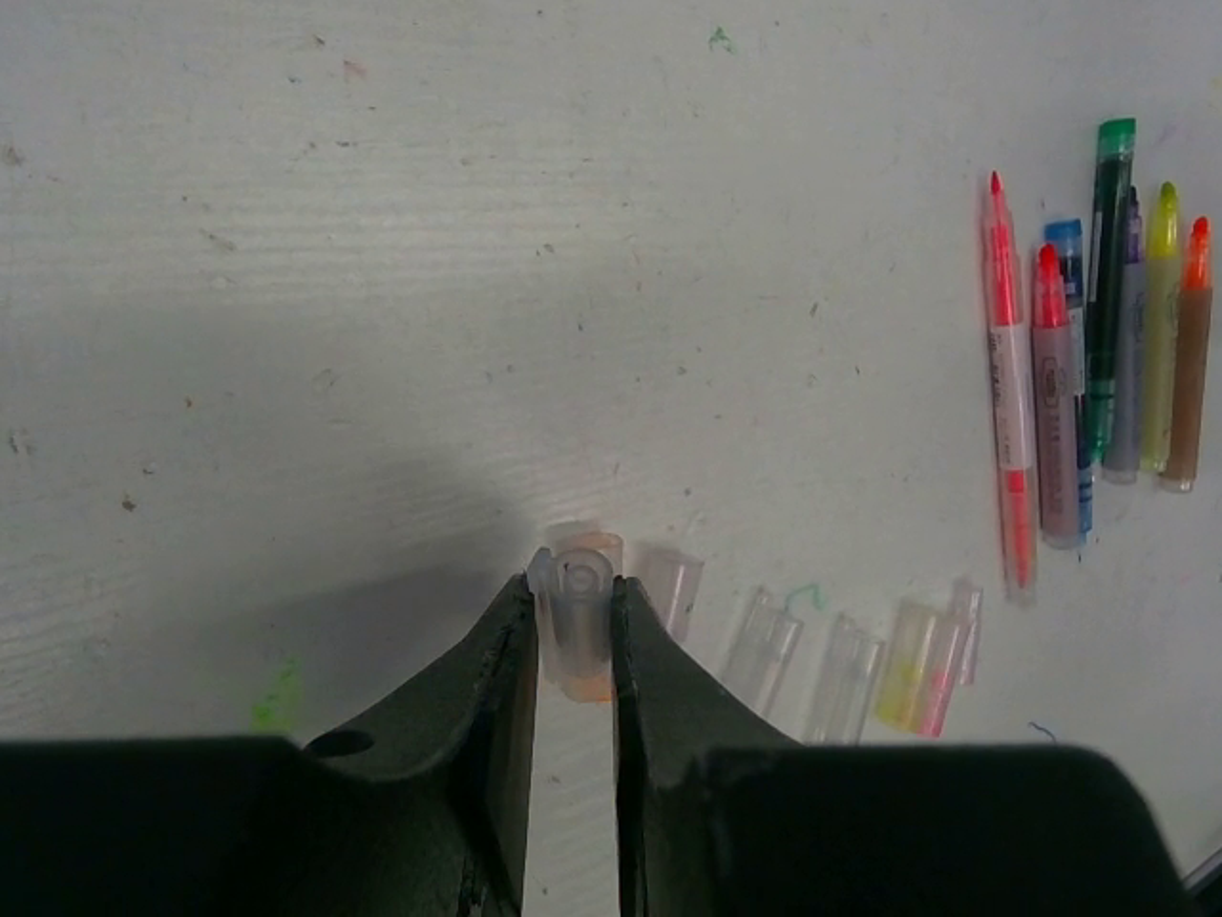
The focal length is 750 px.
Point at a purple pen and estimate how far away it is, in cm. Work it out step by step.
Position in the image: (1051, 333)
Edge pixels: (1047, 245), (1063, 546)
Apparent span = √((1063 − 1047)² + (546 − 245)²) = 301 px
Real span ≈ 10.5 cm
Depth = focal length × real span / apparent span = 750 × 10.5 / 301 = 26.2 cm
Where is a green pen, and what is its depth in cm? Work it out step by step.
Position in the image: (1114, 161)
Edge pixels: (1092, 455), (1117, 122)
Apparent span = √((1117 − 1092)² + (455 − 122)²) = 334 px
Real span ≈ 11.0 cm
Depth = focal length × real span / apparent span = 750 × 11.0 / 334 = 24.7 cm
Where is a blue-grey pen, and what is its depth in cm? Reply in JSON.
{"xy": [1121, 457], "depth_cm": 26.8}
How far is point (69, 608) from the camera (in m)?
0.129
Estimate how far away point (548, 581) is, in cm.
14.1
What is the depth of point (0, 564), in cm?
12.4
